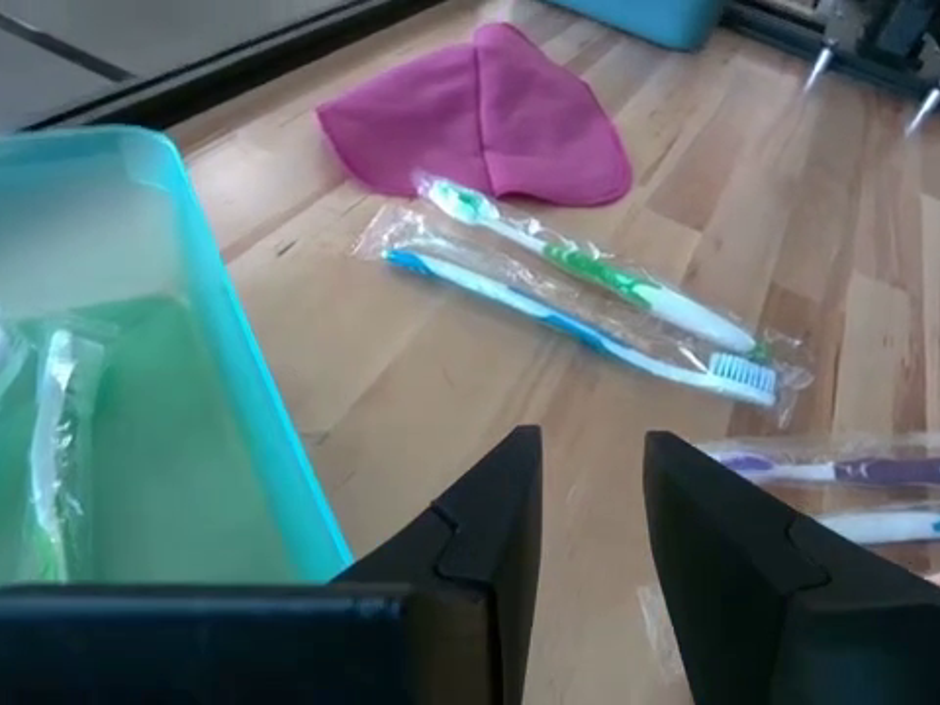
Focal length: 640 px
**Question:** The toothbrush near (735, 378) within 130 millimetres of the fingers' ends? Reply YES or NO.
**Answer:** NO

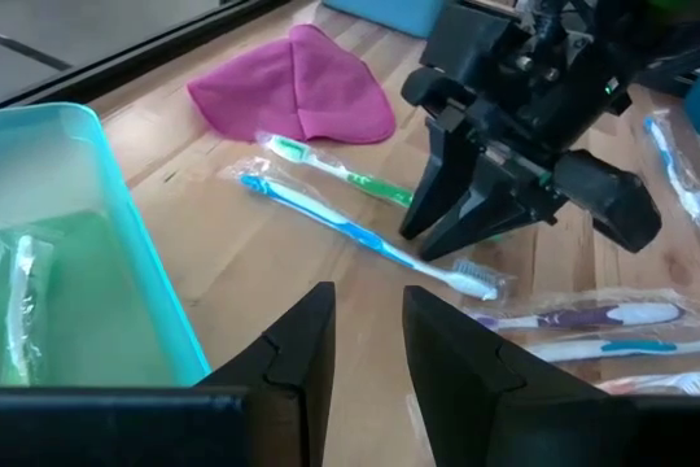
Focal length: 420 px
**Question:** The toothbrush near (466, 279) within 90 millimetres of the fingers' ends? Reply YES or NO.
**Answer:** NO

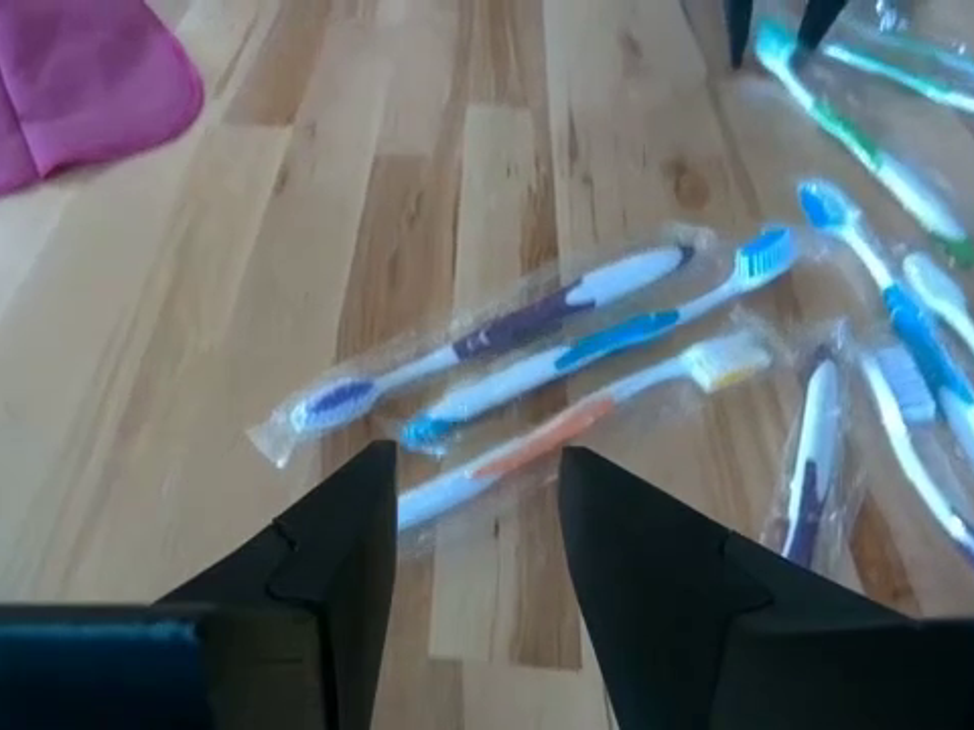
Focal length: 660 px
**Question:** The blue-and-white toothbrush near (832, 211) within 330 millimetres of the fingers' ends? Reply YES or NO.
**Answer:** YES

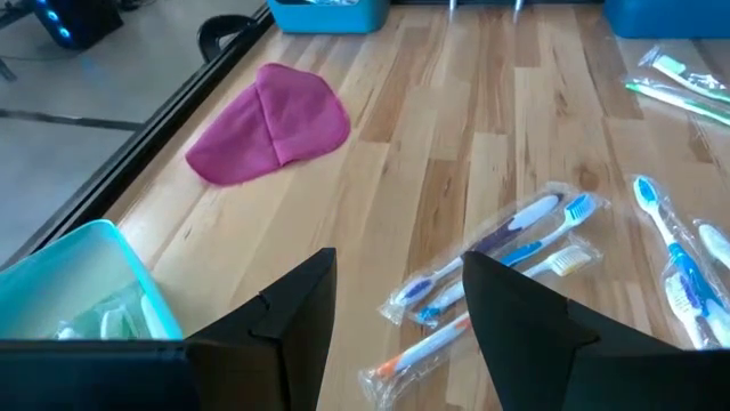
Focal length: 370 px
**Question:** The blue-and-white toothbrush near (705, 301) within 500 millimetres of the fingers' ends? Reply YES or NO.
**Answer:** YES

